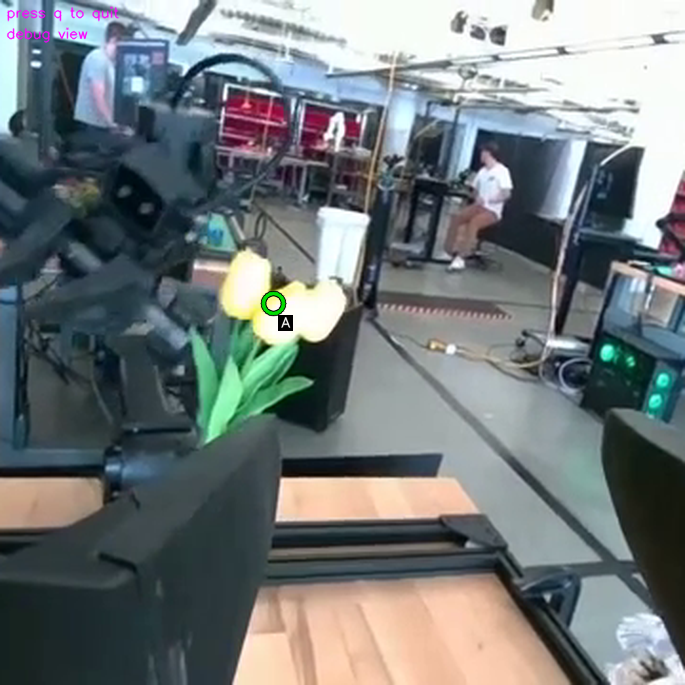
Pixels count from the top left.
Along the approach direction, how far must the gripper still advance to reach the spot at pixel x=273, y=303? 314 mm
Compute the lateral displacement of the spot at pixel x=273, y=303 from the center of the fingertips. left: 80 mm
